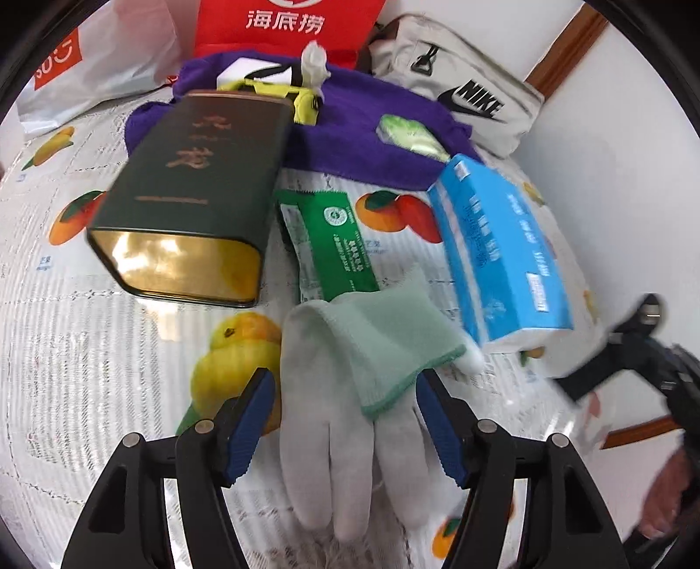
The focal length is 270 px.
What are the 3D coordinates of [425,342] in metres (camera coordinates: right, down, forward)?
(0.043, 0.021, 0.140)

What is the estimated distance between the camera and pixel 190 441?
0.062 meters

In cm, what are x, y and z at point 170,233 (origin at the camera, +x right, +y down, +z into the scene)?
(-6.0, -2.4, 7.6)

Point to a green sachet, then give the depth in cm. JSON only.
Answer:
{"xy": [332, 241], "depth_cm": 16.9}

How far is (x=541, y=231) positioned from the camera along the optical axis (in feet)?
0.609

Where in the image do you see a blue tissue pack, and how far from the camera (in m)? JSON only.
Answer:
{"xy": [499, 249], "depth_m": 0.151}

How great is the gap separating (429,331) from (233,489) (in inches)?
5.15

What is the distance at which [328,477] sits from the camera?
0.340ft

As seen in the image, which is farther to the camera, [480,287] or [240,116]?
[480,287]

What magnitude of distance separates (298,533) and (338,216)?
0.195 metres

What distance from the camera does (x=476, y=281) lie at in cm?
17.1

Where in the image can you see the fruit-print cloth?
[88,350]

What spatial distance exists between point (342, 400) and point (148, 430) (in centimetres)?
9.9

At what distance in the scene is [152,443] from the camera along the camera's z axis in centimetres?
6.3

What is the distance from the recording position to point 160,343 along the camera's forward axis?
0.370 feet

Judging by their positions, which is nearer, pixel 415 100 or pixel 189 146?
pixel 189 146

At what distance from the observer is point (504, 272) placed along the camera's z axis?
14.6 cm

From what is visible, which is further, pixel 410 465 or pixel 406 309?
pixel 406 309

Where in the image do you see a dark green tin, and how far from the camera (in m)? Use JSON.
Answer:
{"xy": [197, 174], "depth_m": 0.086}

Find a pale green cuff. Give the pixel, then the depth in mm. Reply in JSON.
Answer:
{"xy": [397, 339], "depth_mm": 137}

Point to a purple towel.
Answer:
(362, 131)

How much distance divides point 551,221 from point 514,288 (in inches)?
15.77

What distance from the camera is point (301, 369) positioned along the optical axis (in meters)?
0.123
